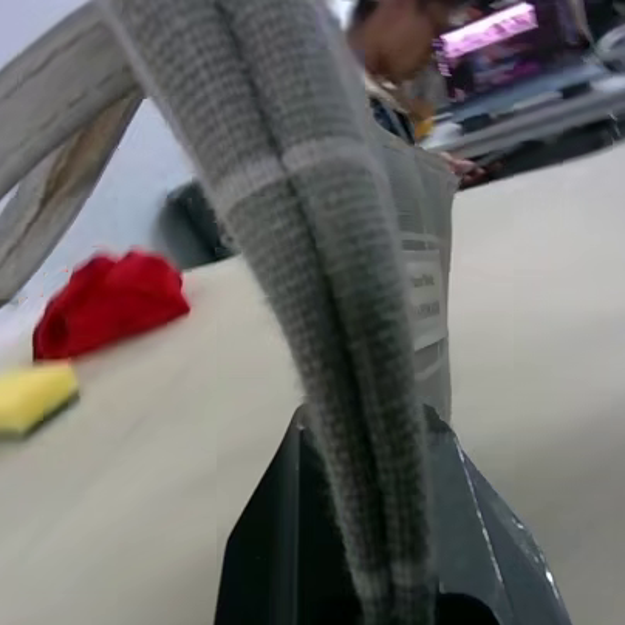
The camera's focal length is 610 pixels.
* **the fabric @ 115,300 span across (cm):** 9
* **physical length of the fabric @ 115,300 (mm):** 158
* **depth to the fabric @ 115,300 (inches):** 25
